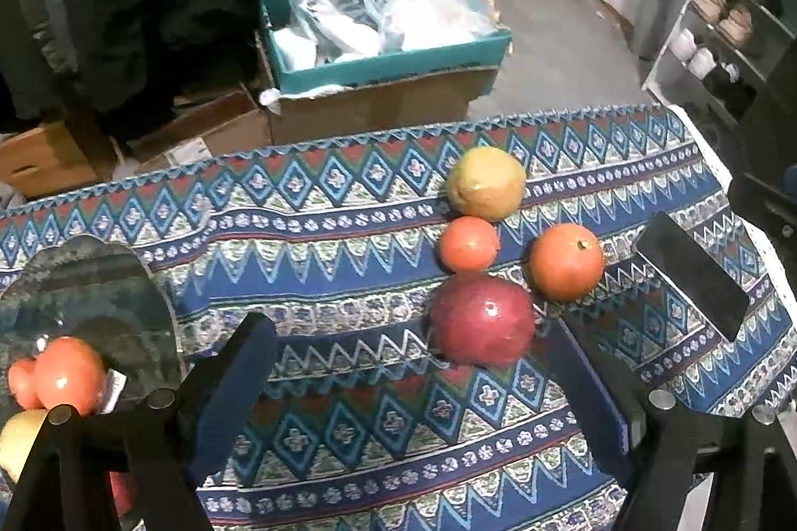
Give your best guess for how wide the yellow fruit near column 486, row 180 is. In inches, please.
Approximately 2.5 in.
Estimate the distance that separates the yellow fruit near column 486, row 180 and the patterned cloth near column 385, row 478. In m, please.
Approximately 0.230 m.
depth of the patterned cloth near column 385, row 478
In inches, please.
Approximately 8.6 in.
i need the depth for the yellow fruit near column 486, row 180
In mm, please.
Approximately 303 mm.
